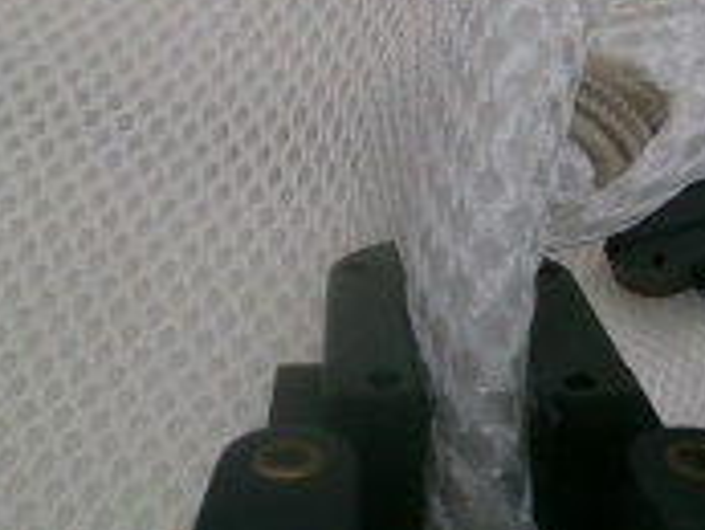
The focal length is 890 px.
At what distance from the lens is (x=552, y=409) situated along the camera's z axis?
7.6 cm

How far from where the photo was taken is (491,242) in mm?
86

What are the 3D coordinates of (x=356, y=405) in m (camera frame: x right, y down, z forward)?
(0.000, 0.012, 0.076)

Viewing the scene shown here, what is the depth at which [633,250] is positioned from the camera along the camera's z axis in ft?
0.724

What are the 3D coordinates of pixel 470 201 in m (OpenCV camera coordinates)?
(0.012, -0.006, 0.087)

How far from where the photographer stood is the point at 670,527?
0.200 feet

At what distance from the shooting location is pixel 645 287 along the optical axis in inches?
8.72

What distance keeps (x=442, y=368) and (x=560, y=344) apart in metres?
0.012

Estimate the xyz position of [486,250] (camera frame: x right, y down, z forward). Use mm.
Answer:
(13, -1, 85)

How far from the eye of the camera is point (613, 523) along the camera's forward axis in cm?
7.4

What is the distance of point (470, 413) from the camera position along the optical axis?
8.3 cm

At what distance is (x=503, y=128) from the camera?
0.088m

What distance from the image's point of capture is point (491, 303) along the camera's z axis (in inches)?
3.33
